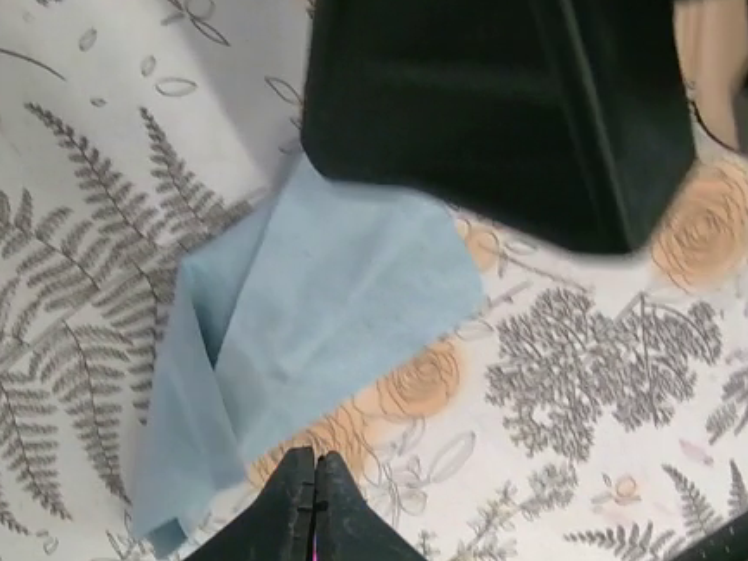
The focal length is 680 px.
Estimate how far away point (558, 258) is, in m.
0.209
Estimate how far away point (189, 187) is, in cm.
18.2
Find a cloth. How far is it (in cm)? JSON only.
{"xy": [303, 328], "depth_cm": 19.8}
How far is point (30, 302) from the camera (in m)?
0.181
